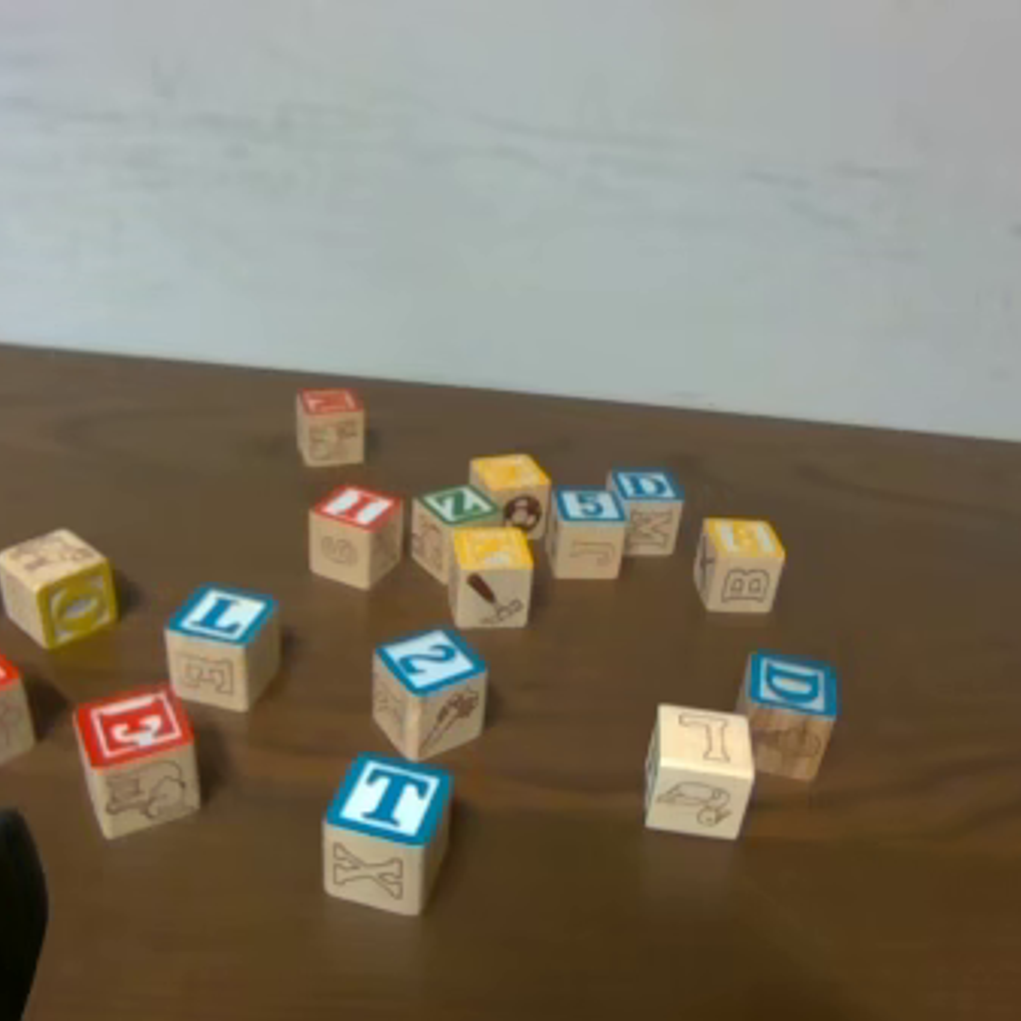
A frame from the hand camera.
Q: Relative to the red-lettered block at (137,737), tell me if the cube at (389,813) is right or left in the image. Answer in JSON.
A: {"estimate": "right"}
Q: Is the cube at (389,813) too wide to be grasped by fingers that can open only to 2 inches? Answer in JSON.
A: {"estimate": false}
